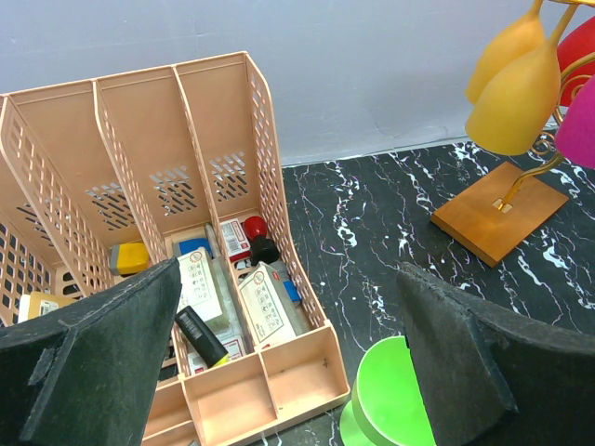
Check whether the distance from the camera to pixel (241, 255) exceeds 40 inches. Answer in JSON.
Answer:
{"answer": false}
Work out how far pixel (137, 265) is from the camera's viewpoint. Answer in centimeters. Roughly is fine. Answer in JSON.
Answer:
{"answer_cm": 52}
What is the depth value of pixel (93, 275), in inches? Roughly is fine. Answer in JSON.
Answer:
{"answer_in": 17}
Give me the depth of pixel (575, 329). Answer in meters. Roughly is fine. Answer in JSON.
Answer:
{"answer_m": 0.48}
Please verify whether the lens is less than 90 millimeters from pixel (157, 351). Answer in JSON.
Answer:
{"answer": false}
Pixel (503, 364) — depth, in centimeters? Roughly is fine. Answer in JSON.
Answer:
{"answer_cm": 7}
